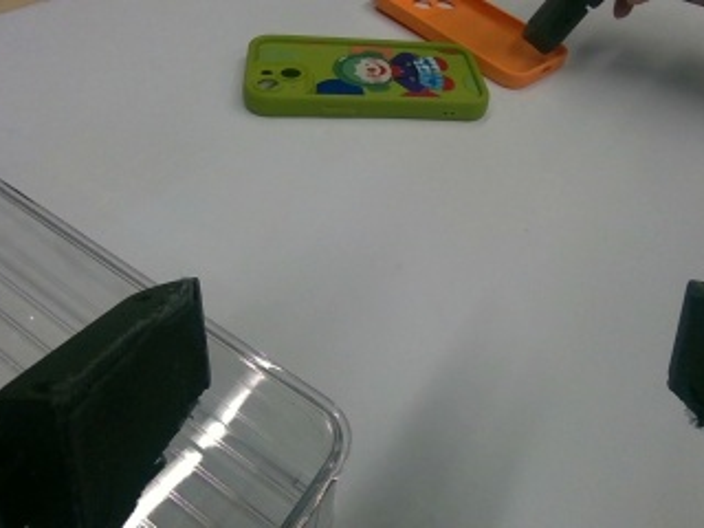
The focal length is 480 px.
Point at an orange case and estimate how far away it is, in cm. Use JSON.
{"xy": [469, 23], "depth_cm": 38.2}
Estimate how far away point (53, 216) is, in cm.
21.7
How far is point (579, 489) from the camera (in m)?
0.171
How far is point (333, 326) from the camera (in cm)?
20.0
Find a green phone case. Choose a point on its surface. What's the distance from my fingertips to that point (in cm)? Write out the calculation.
Where the fingertips would meet: pixel (436, 295), depth ≈ 11.4 cm
Green phone case: pixel (313, 75), depth ≈ 29.3 cm
Forward = object depth − fingertip depth = 29.3 − 11.4 = 17.9 cm
Right of the fingertips ≈ -6.0 cm
Down from the fingertips ≈ -12.3 cm
Straight-line distance = √(forward² + right² + down²) = √(17.9² + (-6.0)² + (-12.3)²) = 22.5 cm
